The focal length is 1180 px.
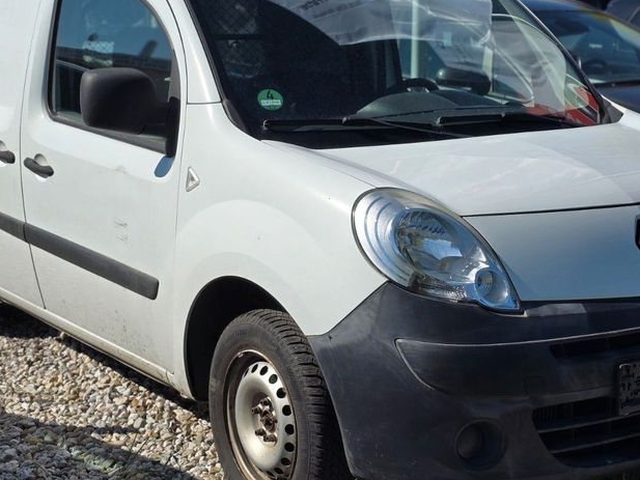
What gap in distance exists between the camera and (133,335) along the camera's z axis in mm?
4058

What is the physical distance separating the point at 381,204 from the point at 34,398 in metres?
2.21

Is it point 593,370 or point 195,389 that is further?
point 195,389

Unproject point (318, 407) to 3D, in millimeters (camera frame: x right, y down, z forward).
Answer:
(-3, 460, 3229)

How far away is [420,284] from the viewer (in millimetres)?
3035

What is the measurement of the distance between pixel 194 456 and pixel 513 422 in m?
1.50

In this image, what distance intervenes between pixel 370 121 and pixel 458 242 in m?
0.77

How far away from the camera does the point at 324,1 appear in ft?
13.3

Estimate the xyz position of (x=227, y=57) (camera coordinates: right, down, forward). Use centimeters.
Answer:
(-29, -58, 375)

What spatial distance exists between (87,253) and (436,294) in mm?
1572

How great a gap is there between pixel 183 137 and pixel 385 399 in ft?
3.82

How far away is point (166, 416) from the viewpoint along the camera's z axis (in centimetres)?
449

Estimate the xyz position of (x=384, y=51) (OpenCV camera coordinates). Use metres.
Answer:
(0.22, -0.65, 4.03)

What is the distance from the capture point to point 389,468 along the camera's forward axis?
3.08 m

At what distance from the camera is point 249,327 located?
135 inches

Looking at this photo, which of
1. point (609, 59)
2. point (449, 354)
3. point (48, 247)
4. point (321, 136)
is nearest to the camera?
point (449, 354)

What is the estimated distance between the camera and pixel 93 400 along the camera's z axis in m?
4.69

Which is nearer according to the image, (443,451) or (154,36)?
(443,451)

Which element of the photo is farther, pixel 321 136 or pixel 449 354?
pixel 321 136

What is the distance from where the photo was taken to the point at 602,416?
3.11 m

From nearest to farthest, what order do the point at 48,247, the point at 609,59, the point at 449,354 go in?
the point at 449,354 → the point at 48,247 → the point at 609,59

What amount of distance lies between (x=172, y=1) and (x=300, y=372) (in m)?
1.36

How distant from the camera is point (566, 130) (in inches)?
154
